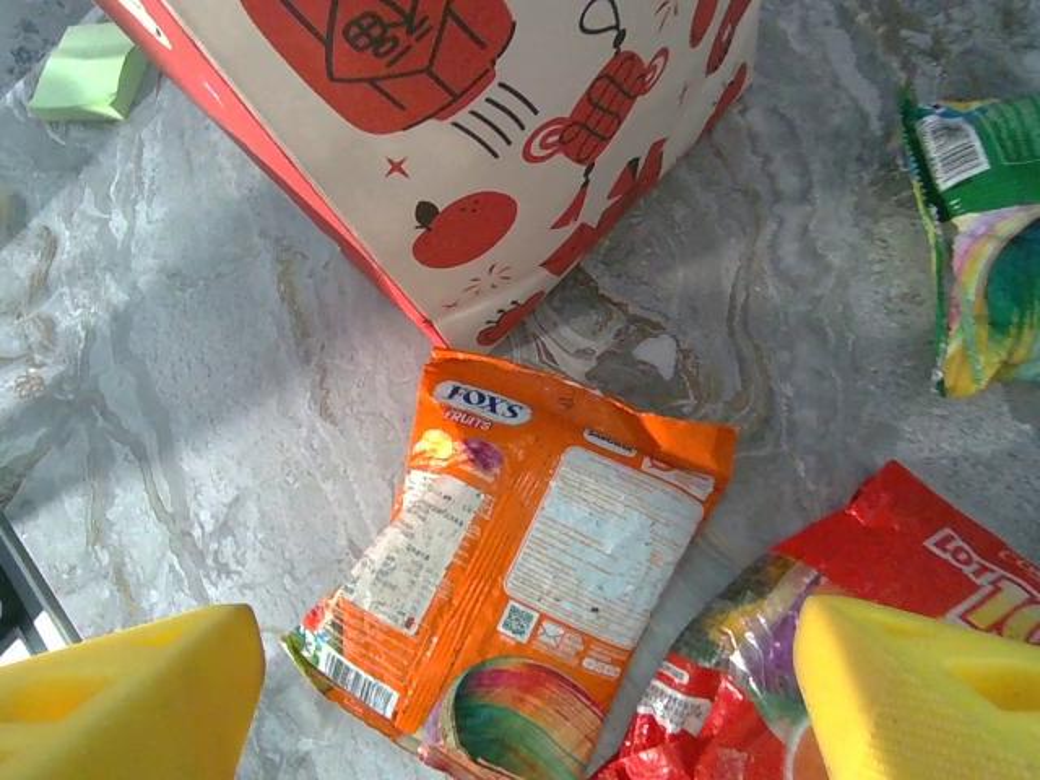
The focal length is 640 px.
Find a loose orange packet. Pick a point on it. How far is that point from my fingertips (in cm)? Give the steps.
Where the fingertips would meet: at (529, 631), depth ~ 9.3 cm
Loose orange packet: at (520, 585), depth ~ 23.1 cm
Forward = object depth - fingertip depth = 23.1 - 9.3 = 13.8 cm
Right of the fingertips ~ -0.2 cm
Down from the fingertips ~ 3.6 cm
Total distance = sqrt(forward**2 + right**2 + down**2) = sqrt(13.8**2 + (-0.2)**2 + 3.6**2) = 14.3 cm
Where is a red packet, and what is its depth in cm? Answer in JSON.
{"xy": [910, 553], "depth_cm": 20.0}
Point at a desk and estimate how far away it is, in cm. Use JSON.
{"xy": [195, 423], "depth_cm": 34.2}
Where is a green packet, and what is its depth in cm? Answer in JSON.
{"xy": [983, 244], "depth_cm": 23.0}
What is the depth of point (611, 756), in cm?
24.3
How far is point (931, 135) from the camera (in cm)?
25.1
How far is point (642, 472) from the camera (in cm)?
24.4
